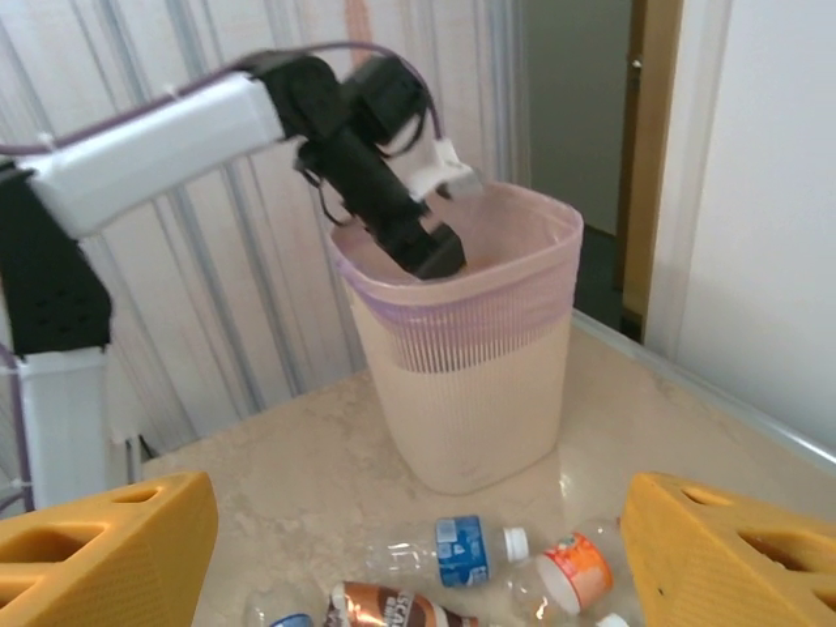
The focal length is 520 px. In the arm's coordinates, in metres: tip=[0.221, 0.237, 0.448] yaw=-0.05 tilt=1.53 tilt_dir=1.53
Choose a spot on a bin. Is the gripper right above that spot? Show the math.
Bin: at (464, 359)
Going straight down, the gripper lands: below the image
Error right in the image ≈ 0.017 m
Error up in the image ≈ 0.350 m
Image right, in the arm's axes = (cos(yaw), sin(yaw)) = (cos(-0.05), sin(-0.05)) = (0.999, -0.050)
Image up, in the arm's axes = (-sin(yaw), cos(yaw)) = (0.050, 0.999)
Move = error right × image right + error up × image up = 0.017 × (0.999, -0.050) + 0.350 × (0.050, 0.999) = (0.034, 0.349) m
Target = tip + move = (0.221, 0.237) + (0.034, 0.349) = (0.255, 0.586) m
Distance to move = √(0.034² + 0.349²) = 0.351 m
Lined up (within 0.02 m)? 0.351 ≥ 0.02, so no
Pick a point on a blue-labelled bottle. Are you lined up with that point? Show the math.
Blue-labelled bottle: at (457, 549)
Going straight down, the gripper lands: below the image
Error right in the image ≈ -0.007 m
Error up in the image ≈ 0.252 m
Image right, in the arm's axes = (cos(yaw), sin(yaw)) = (cos(-0.05), sin(-0.05)) = (0.999, -0.050)
Image up, in the arm's axes = (-sin(yaw), cos(yaw)) = (0.050, 0.999)
Move = error right × image right + error up × image up = -0.007 × (0.999, -0.050) + 0.252 × (0.050, 0.999) = (0.006, 0.252) m
Target = tip + move = (0.221, 0.237) + (0.006, 0.252) = (0.227, 0.489) m
Distance to move = √(0.006² + 0.252²) = 0.252 m
Lined up (within 0.02 m)? 0.252 ≥ 0.02, so no
